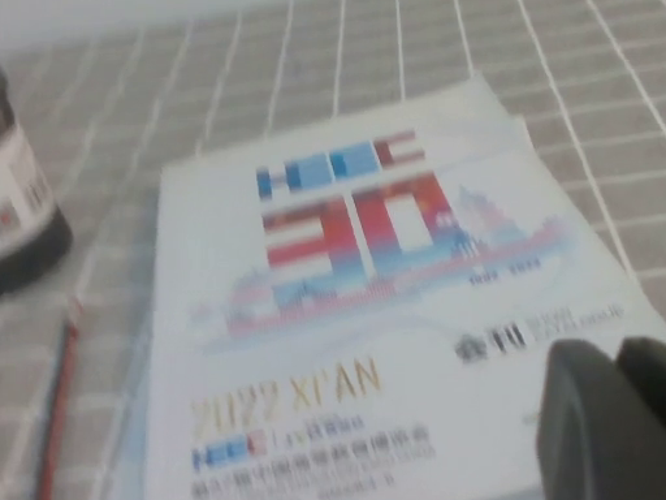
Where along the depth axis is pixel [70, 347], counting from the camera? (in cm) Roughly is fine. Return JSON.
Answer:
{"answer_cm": 40}
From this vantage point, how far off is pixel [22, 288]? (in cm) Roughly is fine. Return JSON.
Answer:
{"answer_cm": 46}
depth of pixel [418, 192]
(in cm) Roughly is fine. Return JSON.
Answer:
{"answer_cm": 40}
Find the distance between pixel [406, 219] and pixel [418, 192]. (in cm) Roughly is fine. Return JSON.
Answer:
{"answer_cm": 2}
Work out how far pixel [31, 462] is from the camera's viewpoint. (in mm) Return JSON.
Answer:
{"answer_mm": 349}
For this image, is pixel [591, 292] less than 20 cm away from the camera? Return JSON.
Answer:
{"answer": false}
